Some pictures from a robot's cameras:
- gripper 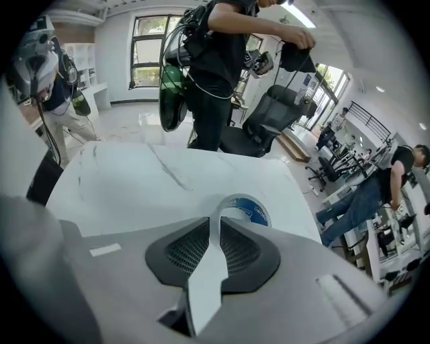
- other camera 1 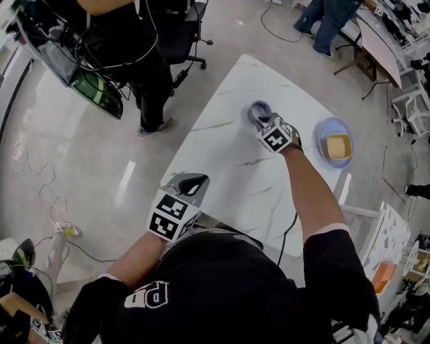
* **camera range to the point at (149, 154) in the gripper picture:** 9 inches
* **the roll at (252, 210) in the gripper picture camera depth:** 7 inches
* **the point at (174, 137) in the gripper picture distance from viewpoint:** 66 inches
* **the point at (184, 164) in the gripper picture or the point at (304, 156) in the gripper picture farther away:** the point at (304, 156) in the gripper picture
